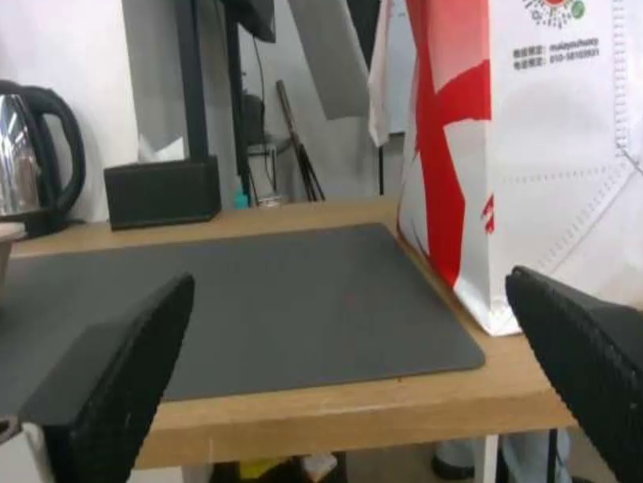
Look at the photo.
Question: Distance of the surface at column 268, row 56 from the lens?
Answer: 257.7 centimetres

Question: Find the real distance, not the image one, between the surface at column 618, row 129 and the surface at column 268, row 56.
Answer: 250.3 centimetres

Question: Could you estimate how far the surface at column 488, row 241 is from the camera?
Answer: 31.9 centimetres

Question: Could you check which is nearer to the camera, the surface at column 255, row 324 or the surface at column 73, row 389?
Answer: the surface at column 73, row 389

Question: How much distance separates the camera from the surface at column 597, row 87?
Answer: 28.9 centimetres

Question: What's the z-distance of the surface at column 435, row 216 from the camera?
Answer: 37.7 centimetres

